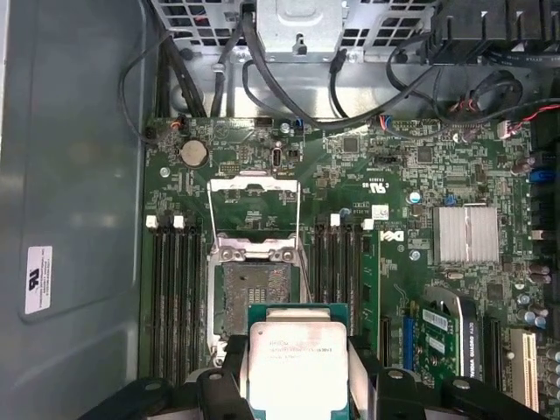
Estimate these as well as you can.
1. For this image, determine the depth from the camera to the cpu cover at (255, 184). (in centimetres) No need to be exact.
27
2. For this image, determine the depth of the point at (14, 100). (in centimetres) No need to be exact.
14
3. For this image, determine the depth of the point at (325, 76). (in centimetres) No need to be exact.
29
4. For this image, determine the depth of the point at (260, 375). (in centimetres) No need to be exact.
15
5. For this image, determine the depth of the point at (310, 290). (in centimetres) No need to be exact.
26
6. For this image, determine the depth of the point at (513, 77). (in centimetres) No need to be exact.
26
